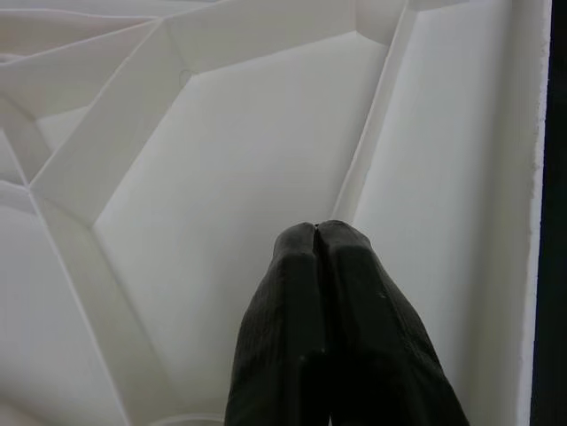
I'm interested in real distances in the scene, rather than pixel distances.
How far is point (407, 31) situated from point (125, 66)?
0.150m

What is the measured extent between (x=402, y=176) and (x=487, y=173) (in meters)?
0.031

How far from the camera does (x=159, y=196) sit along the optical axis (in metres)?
0.181

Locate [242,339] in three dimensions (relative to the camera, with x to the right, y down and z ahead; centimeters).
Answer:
(-0.8, 2.3, 6.5)

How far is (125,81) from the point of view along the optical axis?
0.195 metres

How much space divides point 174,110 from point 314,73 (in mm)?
86

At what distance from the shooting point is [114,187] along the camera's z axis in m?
0.191

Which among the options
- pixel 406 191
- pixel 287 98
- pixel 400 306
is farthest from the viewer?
pixel 287 98

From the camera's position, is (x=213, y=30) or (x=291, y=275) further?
(x=213, y=30)

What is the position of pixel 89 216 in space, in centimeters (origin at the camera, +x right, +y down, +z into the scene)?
(-10.2, 0.3, 18.3)

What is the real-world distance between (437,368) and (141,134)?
7.58 inches

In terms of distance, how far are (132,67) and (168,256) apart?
11.0 cm

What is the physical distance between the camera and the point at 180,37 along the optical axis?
21.4cm

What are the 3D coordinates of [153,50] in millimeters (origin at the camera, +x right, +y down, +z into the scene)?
(-77, -92, 204)

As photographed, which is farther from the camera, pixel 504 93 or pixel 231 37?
pixel 231 37

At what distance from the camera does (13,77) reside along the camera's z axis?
22.0cm

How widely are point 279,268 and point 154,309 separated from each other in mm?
94

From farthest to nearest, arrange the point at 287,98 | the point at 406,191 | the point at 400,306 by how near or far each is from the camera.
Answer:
the point at 287,98 > the point at 406,191 > the point at 400,306

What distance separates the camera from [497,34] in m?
0.176

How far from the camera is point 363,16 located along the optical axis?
0.201 metres

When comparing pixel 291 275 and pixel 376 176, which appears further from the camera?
pixel 376 176

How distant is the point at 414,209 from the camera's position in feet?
0.450

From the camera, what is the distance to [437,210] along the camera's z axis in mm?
136
